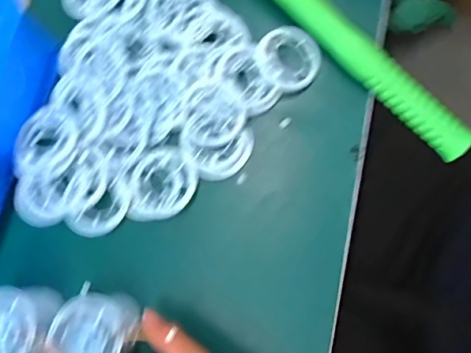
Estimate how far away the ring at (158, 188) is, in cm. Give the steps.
Endpoints: (164, 146), (164, 219)
Actual span ~ 6.4 cm
Apparent span = 219 - 146 = 73 px
Focal length ~ 450 px
Depth = focal length * actual span / apparent span = 450 * 6.4 / 73 = 39.5 cm
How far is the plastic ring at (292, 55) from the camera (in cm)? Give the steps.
Endpoints: (265, 35), (312, 82)
Actual span ~ 6.1 cm
Apparent span = sqrt((312 - 265)**2 + (82 - 35)**2) = 66 px
Depth = focal length * actual span / apparent span = 450 * 6.1 / 66 = 41.6 cm
